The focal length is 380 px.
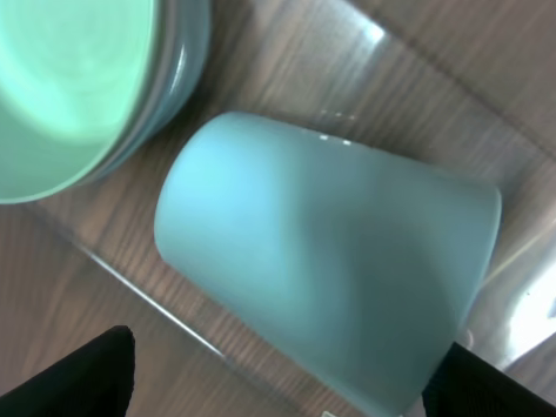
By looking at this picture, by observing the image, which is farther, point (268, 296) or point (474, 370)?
point (268, 296)

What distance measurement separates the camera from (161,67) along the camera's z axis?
0.108m

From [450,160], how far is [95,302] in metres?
0.186

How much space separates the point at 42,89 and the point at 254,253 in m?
0.115

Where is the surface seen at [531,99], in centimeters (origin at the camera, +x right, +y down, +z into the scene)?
(8.7, -3.8, 13.0)

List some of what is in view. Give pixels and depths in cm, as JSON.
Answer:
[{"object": "teal cup", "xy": [327, 256], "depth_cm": 9.4}]

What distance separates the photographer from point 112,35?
13.9 cm

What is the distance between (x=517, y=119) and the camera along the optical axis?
0.435 ft

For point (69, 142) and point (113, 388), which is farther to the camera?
point (69, 142)

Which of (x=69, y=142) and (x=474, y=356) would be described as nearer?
(x=474, y=356)

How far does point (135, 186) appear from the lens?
0.177 m

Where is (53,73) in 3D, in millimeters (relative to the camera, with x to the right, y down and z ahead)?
(-88, -53, 148)

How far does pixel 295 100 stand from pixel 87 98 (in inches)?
3.14

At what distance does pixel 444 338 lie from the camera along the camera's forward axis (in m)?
0.084

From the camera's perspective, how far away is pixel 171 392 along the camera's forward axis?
8.25 inches

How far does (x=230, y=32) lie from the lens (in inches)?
5.78

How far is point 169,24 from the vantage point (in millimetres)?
108

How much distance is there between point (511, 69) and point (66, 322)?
0.795ft
